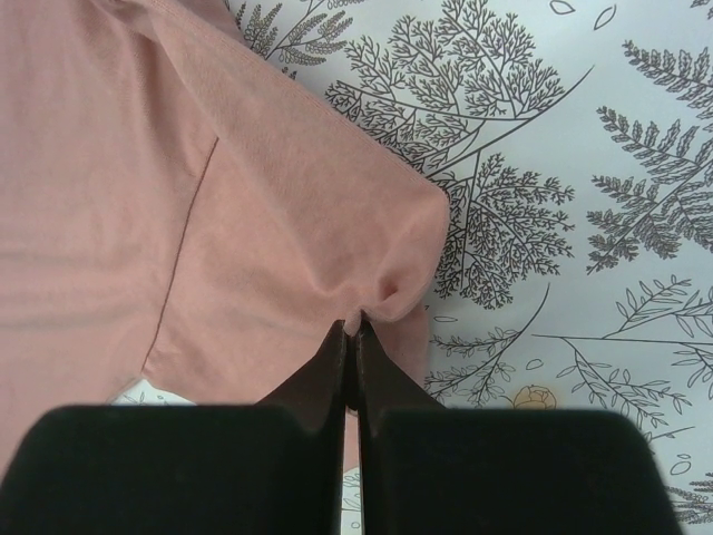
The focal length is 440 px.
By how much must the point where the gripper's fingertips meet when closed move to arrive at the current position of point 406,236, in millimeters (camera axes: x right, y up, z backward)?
(19, 32, -12)

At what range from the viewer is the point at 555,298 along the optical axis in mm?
160

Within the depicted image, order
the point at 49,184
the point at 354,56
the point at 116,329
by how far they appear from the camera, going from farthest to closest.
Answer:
the point at 116,329 → the point at 49,184 → the point at 354,56

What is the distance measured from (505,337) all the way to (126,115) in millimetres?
179

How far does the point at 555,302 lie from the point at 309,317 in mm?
99

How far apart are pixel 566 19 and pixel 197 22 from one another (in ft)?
0.38

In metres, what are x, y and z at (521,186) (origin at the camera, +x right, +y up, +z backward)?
(0.056, 0.029, -0.148)

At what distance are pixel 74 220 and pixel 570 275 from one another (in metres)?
0.23

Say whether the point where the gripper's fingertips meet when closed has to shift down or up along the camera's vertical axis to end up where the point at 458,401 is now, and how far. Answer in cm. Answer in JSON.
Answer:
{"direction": "down", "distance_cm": 3.8}

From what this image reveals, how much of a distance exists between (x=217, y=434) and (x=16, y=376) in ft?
1.12

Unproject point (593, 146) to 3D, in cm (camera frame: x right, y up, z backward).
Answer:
(7.4, 4.0, -13.7)

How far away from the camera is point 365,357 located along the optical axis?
0.349ft

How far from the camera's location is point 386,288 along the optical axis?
6.56 inches

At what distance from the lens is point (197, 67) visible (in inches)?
5.95

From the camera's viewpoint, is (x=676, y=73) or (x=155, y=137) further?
(x=155, y=137)

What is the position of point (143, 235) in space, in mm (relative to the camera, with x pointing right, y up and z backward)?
(-101, 17, -205)

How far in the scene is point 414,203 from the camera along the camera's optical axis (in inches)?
6.20

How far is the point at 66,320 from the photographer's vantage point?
247 mm

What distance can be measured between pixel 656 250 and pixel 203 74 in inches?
6.50

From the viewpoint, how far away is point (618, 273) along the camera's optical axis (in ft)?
0.49

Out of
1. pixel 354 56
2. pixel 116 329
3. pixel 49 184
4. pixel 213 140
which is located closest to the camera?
pixel 354 56

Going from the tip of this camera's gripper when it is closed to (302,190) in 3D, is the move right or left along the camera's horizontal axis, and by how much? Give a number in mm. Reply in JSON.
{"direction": "left", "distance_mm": 19}

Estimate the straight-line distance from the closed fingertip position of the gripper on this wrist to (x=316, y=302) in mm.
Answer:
41

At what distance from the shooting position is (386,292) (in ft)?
0.55

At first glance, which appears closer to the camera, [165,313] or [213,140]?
[213,140]

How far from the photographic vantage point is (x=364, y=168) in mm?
157

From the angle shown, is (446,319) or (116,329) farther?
(116,329)
